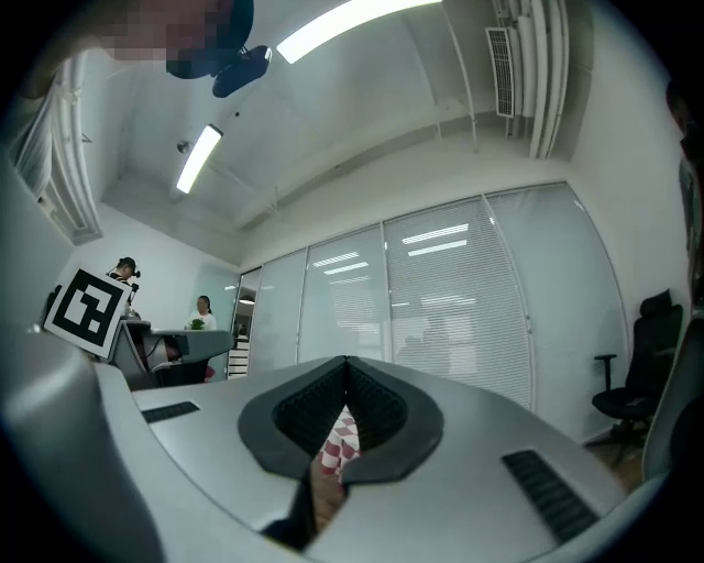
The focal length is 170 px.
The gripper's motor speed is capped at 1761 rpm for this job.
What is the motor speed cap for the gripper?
The gripper's motor speed is capped at 1761 rpm.

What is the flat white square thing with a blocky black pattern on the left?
It is a printed visual marker, like the tags used for camera tracking.

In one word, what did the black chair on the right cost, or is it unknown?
Unknown.

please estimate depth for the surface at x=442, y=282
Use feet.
4.3 ft

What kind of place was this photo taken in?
It looks like an indoor office with white walls and glass partitions.

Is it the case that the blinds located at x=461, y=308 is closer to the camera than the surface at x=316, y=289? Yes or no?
yes

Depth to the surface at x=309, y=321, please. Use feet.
6.1 ft

